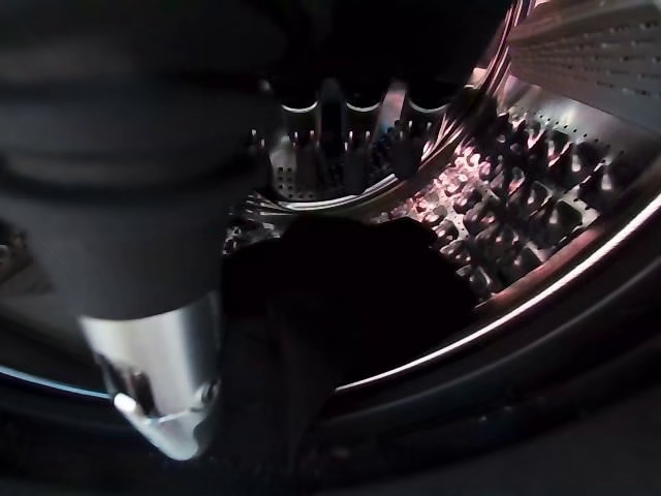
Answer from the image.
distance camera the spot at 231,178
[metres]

0.062

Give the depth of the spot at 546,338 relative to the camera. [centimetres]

11.0

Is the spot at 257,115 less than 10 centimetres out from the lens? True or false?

True.

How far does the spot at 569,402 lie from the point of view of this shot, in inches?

4.6

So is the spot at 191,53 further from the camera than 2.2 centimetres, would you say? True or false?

True.

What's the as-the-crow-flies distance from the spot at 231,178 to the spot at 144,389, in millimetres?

55

